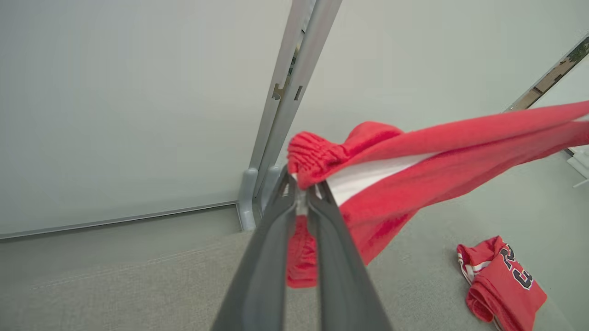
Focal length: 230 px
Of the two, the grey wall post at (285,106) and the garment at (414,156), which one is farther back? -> The grey wall post
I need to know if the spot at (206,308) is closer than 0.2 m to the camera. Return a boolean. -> False
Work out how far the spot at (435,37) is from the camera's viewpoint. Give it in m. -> ~0.461 m
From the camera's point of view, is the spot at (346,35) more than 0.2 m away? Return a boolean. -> True
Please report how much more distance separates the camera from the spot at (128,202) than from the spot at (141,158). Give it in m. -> ~0.087 m
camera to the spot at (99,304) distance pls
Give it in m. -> ~0.242 m
